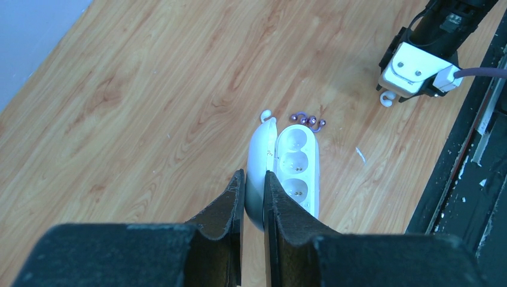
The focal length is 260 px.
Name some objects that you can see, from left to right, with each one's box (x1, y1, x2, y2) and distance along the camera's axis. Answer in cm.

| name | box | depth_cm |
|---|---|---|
| small white plastic piece | [378, 42, 452, 97] | 27.2 |
| small white plastic piece | [433, 65, 463, 93] | 25.1 |

